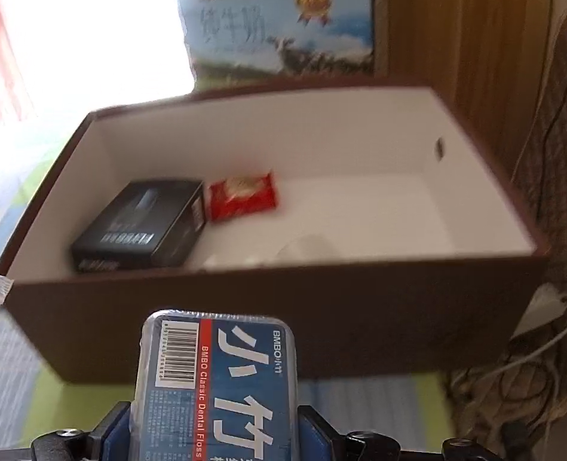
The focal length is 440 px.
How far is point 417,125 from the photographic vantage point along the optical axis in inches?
17.44

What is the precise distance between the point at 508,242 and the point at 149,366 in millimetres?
248

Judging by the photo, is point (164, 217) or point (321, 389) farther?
point (164, 217)

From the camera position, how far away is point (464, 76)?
759 mm

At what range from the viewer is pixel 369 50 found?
525 mm

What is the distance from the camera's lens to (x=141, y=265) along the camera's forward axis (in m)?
0.329

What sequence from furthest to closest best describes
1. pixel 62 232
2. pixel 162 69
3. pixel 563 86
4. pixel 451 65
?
pixel 162 69
pixel 451 65
pixel 563 86
pixel 62 232

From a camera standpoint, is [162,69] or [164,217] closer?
[164,217]

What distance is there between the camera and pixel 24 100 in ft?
4.724

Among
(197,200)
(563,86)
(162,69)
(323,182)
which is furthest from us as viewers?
(162,69)

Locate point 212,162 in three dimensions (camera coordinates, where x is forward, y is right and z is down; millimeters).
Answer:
(466, -72, -73)

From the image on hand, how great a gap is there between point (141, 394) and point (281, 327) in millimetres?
50

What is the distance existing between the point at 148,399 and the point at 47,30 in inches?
68.74

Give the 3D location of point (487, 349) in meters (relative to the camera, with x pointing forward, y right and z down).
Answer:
(0.284, 0.146, 0.077)

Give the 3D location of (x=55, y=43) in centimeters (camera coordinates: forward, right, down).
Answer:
(146.8, -83.6, -76.6)

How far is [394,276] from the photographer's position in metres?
0.233

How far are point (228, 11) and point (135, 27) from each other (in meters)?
1.264

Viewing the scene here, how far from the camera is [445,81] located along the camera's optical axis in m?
0.767

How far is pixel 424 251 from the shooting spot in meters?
0.397

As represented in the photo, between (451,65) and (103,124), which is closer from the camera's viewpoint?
(103,124)

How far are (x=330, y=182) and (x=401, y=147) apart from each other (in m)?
0.086

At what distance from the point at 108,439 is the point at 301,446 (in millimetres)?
54

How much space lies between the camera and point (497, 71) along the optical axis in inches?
29.62
